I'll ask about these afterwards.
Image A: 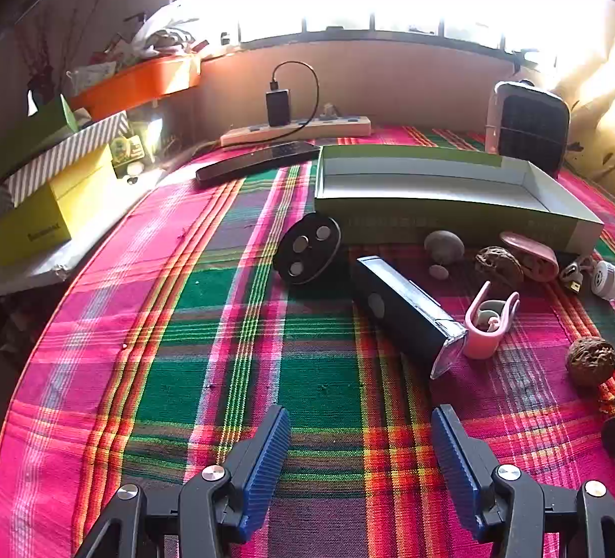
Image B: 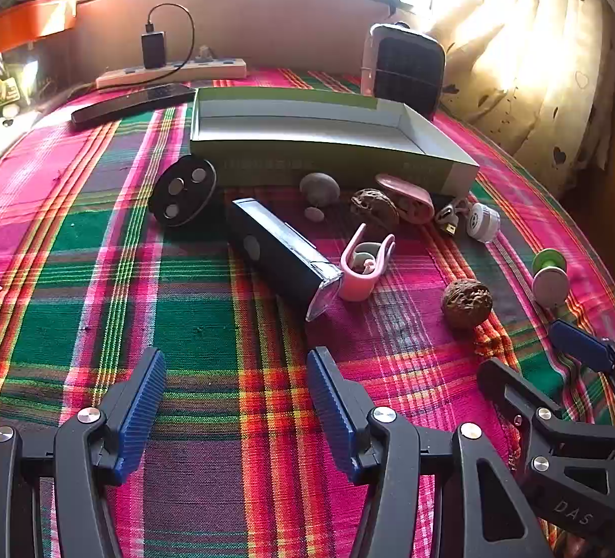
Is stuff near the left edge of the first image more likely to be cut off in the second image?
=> yes
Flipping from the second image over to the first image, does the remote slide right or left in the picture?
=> right
